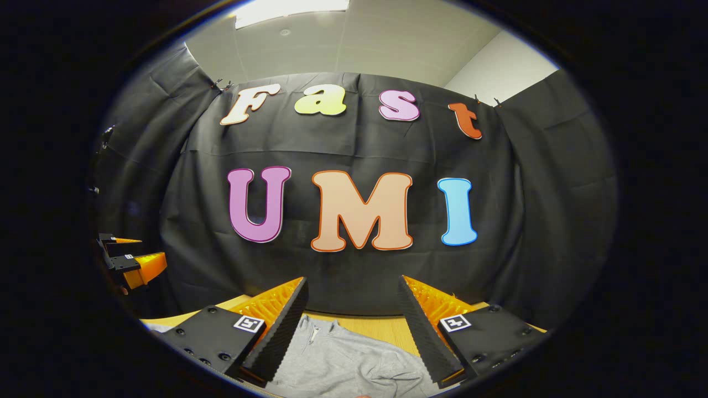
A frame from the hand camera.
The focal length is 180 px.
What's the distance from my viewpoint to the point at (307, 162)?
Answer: I'd estimate 0.648 metres.
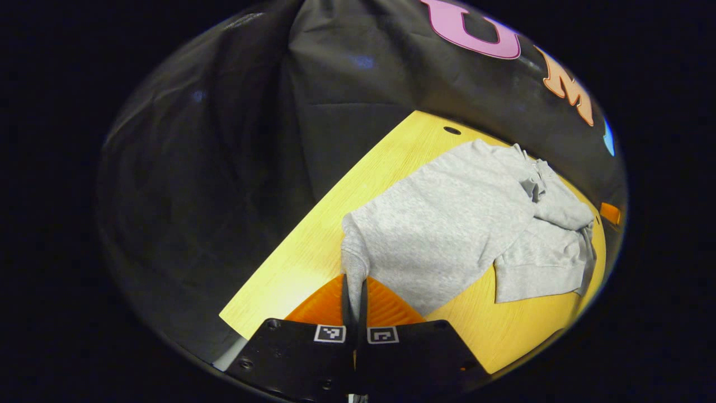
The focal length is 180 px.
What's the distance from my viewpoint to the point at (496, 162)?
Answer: I'd estimate 0.282 metres.
